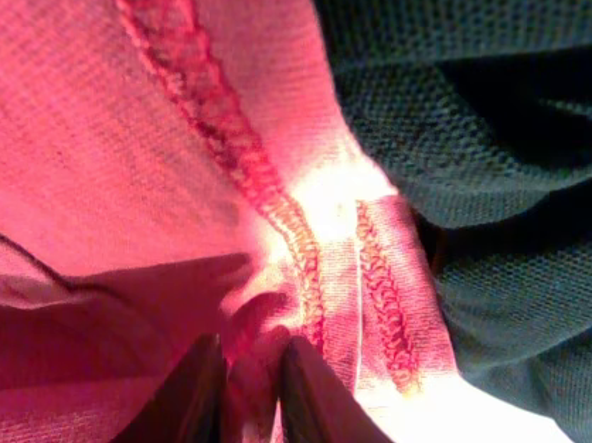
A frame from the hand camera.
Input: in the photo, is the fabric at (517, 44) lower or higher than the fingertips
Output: higher
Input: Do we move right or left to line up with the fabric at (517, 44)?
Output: right
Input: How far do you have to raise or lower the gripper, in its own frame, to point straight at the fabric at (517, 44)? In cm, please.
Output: up by 6.6
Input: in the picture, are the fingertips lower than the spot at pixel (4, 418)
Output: no
